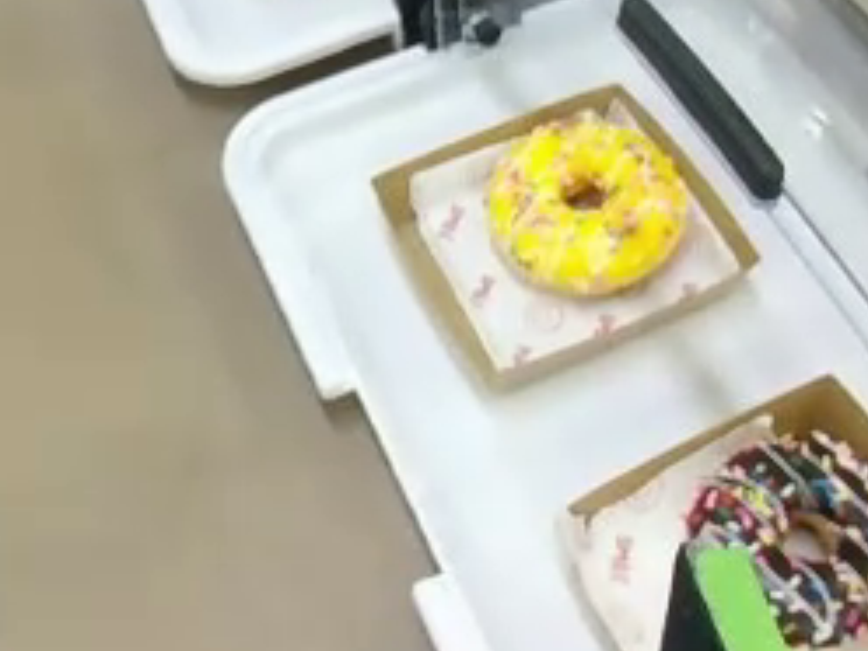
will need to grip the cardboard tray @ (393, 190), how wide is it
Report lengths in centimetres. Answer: 14.8 cm
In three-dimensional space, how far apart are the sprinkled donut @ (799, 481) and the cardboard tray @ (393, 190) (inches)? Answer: 9.5 in
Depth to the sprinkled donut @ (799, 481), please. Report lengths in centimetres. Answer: 47.0 cm
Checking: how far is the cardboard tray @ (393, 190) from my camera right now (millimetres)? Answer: 617 mm
